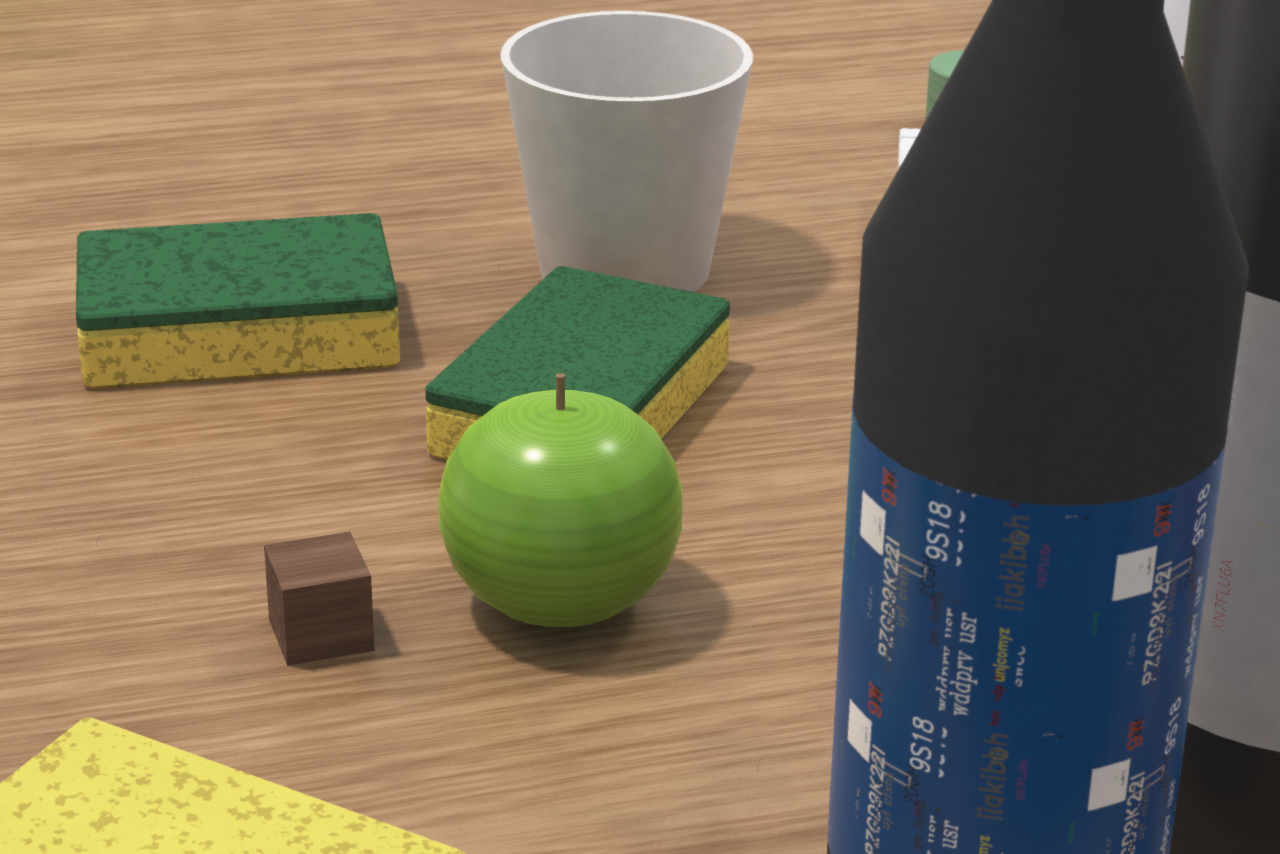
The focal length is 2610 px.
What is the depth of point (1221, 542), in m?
0.60
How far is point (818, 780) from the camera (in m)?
0.67
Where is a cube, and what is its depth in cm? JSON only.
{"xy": [319, 598], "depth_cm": 71.1}
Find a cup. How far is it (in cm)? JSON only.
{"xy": [626, 153], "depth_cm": 87.7}
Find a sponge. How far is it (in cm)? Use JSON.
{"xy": [235, 300], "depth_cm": 85.3}
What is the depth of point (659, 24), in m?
0.94
